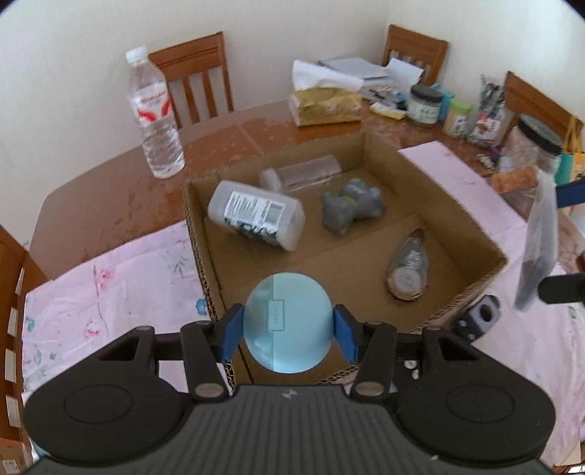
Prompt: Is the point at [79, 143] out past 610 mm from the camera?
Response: Yep.

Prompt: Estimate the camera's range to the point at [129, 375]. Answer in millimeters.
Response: About 58 mm.

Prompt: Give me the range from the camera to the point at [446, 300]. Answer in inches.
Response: About 9.4 in.

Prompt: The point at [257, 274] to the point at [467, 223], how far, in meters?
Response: About 0.218 m.

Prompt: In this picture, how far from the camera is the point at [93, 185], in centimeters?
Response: About 42.1 cm.

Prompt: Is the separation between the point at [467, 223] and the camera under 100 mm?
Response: Nope.

